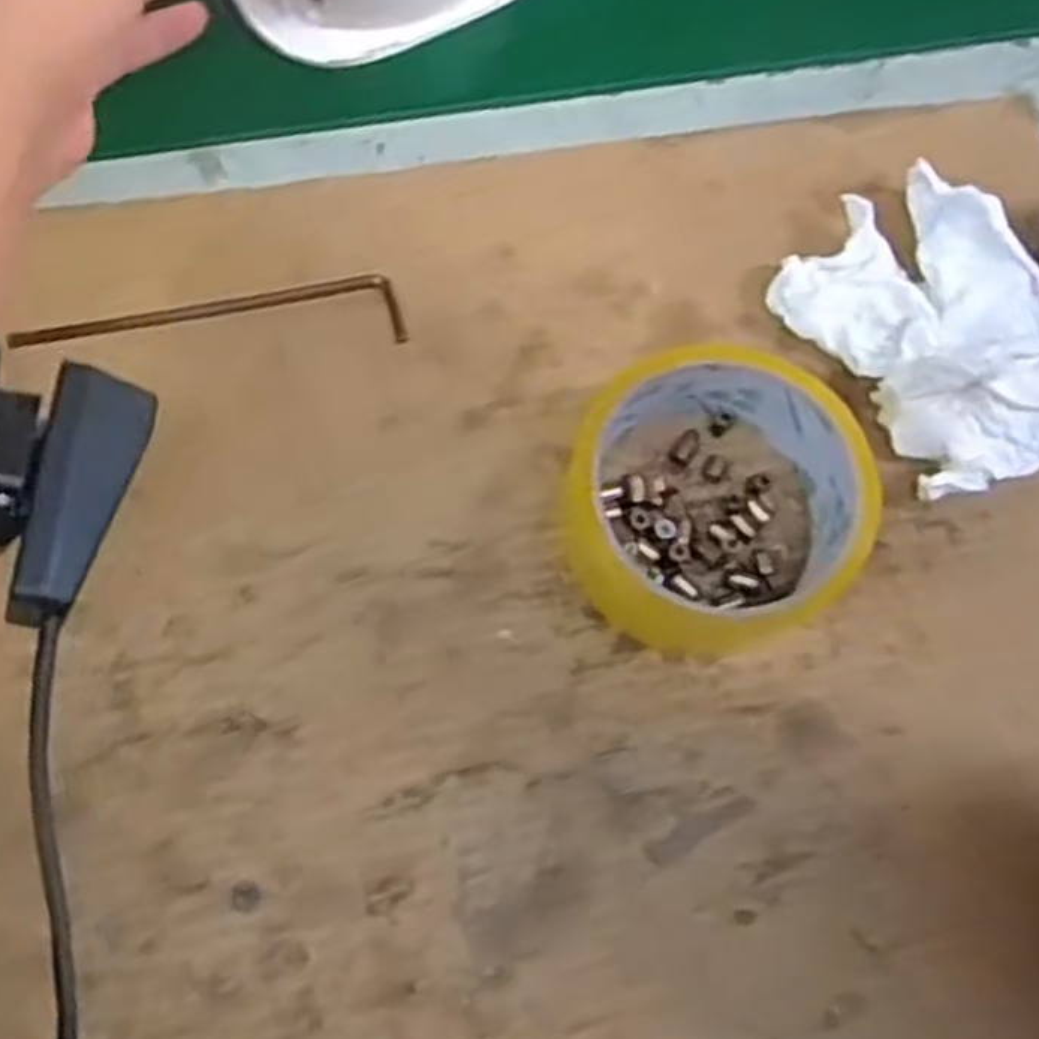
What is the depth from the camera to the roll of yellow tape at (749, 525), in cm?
37.3
